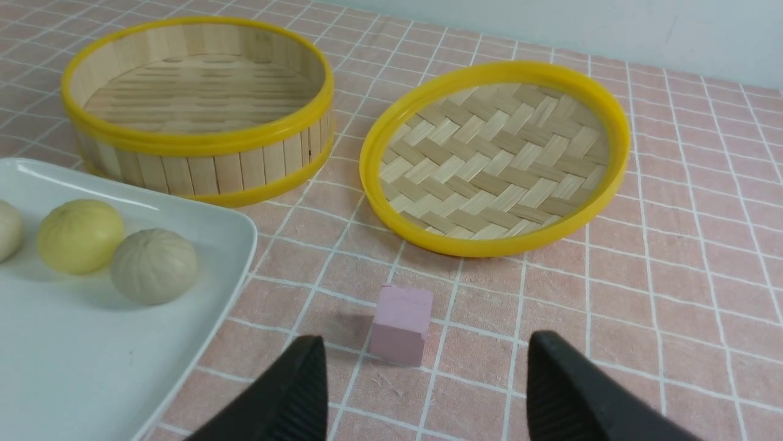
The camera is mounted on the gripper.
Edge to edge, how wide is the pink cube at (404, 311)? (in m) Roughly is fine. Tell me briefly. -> About 0.03 metres.
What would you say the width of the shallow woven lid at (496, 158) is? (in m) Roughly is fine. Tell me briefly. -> 0.19 metres wide.
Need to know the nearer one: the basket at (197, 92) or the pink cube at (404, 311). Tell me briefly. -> Should be the pink cube.
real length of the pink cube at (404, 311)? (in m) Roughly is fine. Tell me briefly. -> Roughly 0.05 metres at its longest.
